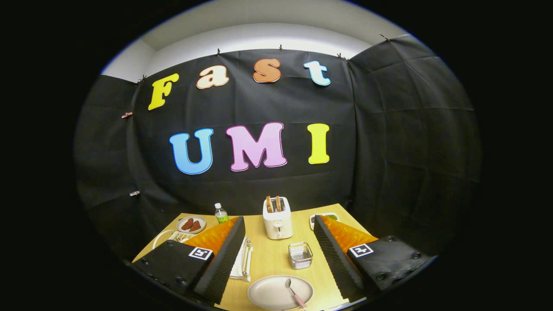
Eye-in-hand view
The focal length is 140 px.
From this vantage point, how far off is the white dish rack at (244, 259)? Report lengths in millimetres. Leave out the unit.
413
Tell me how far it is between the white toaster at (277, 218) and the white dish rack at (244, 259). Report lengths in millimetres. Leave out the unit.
251
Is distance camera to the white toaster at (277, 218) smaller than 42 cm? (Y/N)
N.
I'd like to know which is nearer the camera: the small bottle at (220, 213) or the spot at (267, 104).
small bottle at (220, 213)
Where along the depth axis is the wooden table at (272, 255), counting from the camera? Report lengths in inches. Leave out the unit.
17.9
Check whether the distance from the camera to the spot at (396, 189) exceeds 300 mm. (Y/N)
Y.
